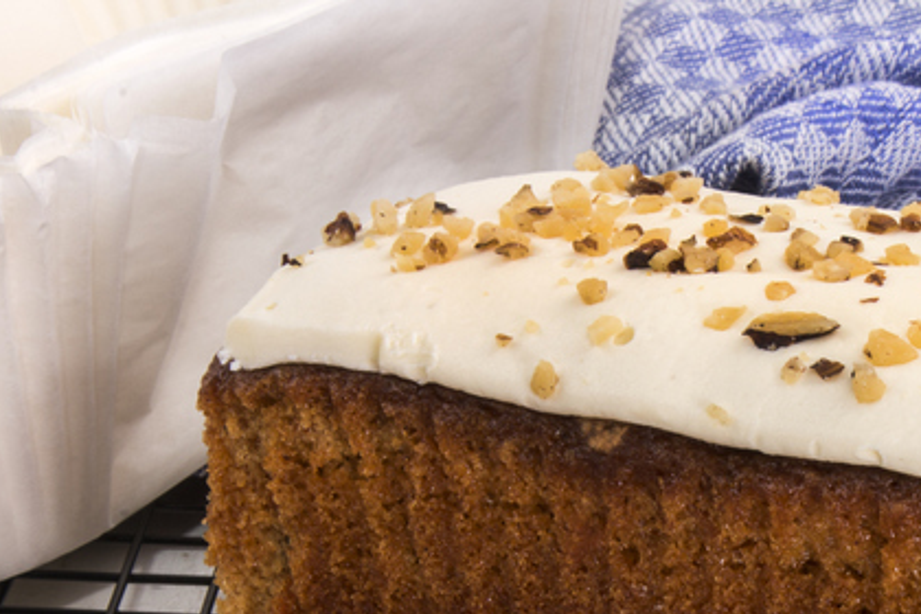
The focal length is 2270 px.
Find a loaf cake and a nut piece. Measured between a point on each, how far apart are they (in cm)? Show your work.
Loaf cake: pixel (849, 536), depth ≈ 34.6 cm
Nut piece: pixel (788, 330), depth ≈ 35.1 cm
Difference in the image plane ≈ 3.3 cm
Depth difference = 35.1 - 34.6 = 0.5 cm
Total distance = sqrt(difference in the image plane^2 + depth difference^2) = sqrt(3.3^2 + 0.5^2) = 3.3 cm
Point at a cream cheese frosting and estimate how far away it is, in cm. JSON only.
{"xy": [854, 389], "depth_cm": 34.1}
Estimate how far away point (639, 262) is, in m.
0.375
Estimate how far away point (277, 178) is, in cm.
48.7
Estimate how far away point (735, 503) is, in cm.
35.1
